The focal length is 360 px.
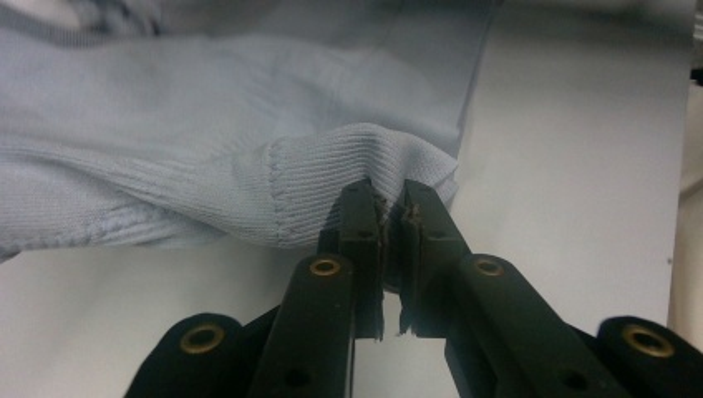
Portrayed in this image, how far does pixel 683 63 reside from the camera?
0.208 m

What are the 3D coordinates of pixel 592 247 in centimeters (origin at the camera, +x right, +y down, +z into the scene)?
(11.5, 2.3, 17.1)

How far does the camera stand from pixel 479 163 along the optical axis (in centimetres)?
19.2

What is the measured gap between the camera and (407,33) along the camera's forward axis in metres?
0.220

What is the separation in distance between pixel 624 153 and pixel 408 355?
154 millimetres

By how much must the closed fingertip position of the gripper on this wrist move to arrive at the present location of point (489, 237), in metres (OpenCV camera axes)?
(0.058, 0.011, 0.063)

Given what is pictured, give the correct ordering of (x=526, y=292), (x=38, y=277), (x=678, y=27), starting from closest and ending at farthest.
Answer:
(x=526, y=292), (x=38, y=277), (x=678, y=27)

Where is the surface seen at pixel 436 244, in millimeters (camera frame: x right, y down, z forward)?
(18, 10, 77)

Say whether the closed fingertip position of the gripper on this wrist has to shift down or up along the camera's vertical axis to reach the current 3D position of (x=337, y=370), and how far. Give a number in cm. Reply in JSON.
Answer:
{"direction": "down", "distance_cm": 1.7}

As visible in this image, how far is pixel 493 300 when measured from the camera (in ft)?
0.205

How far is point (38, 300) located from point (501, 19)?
310 mm

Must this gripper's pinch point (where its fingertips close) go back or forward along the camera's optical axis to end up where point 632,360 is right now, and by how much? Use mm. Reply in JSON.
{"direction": "back", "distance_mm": 60}

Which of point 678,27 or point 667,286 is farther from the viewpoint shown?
point 678,27

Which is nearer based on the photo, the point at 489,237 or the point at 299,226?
the point at 299,226

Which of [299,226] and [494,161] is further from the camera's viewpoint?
[494,161]

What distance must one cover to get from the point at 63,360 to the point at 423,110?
21.7 cm

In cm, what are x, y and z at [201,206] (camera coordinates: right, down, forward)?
(-5.7, 0.3, 13.6)

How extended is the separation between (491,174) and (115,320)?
203mm

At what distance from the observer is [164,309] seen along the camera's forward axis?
175 mm

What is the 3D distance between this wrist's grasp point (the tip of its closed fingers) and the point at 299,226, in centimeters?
3.8

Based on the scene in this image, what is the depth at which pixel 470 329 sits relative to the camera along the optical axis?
0.215 ft

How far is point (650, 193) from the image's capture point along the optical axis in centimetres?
17.9

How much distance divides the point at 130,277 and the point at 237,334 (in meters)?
0.156

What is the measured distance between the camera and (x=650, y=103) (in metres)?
0.199

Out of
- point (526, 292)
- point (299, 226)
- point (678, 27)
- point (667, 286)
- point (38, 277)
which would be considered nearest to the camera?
point (526, 292)

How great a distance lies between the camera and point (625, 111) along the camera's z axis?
0.650ft

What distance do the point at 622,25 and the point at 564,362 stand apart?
25.7cm
